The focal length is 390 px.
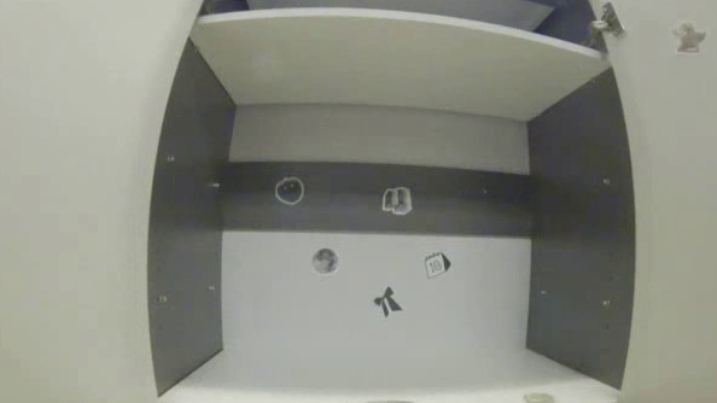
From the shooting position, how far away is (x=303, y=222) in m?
0.342

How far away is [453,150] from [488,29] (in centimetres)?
16.5

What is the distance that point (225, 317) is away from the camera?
31.7 cm

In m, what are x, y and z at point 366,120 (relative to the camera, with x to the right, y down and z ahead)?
(0.007, -0.089, 0.363)

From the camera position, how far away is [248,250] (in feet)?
1.093

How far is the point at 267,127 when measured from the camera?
35.5 cm

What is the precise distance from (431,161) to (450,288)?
13.8cm

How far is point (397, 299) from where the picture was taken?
0.334m

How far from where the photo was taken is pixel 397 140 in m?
0.362

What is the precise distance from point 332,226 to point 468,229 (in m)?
0.127

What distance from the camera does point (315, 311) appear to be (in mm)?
327

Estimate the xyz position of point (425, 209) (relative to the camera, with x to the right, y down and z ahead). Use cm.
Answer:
(6.1, 0.7, 35.1)

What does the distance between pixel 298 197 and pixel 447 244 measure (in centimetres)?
14.4

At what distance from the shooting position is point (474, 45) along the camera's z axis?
0.234 metres

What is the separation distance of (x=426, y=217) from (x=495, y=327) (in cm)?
13.6

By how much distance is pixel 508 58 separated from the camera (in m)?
0.243

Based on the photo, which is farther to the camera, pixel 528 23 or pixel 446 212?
pixel 446 212

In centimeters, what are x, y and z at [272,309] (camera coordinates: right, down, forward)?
(-7.8, 10.6, 32.4)

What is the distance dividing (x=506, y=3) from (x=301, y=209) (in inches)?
10.34
